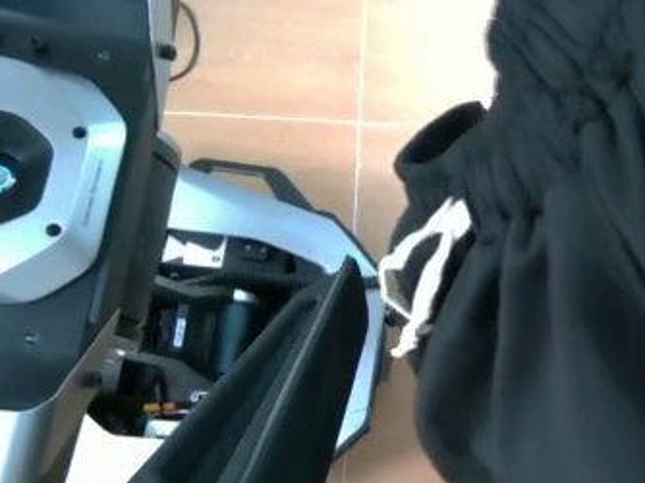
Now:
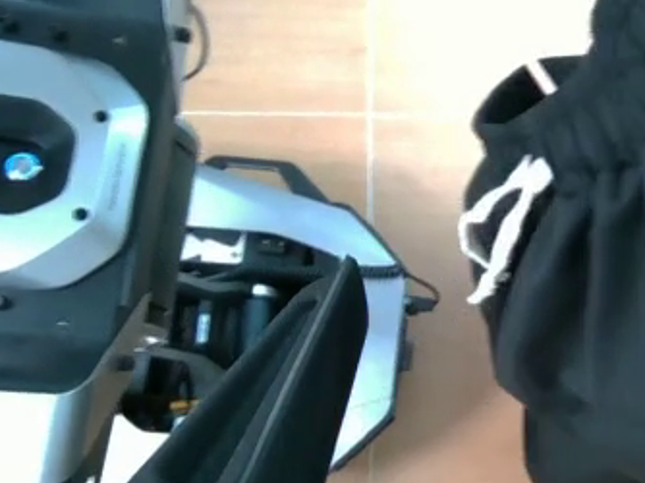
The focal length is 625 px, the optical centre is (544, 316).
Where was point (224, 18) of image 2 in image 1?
[217, 19]
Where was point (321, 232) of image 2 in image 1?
[304, 240]
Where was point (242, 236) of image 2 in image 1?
[224, 240]
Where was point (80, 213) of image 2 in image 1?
[53, 229]
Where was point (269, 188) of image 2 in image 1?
[253, 193]
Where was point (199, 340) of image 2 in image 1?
[176, 345]
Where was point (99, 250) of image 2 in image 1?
[71, 265]
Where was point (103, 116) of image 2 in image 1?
[81, 132]
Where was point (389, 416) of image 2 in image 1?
[364, 427]
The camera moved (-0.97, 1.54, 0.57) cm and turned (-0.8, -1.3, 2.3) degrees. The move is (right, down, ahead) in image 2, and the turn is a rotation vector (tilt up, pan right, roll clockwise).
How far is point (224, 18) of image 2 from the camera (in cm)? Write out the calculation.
In image 1: (217, 19)
Lens distortion: small
Without the rotation = (217, 19) rotated by (0.8, 1.3, -2.3) degrees = (221, 25)
Shift in y = 25 - 18 = 7 px, too small to triangulate
Depth ≈ 135.9 cm
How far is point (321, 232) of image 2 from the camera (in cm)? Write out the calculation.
In image 1: (304, 240)
Lens distortion: small
Without the rotation = (304, 240) rotated by (0.8, 1.3, -2.3) degrees = (317, 241)
Shift in y = 241 - 232 = 9 px, too small to triangulate
Depth ≈ 109.9 cm
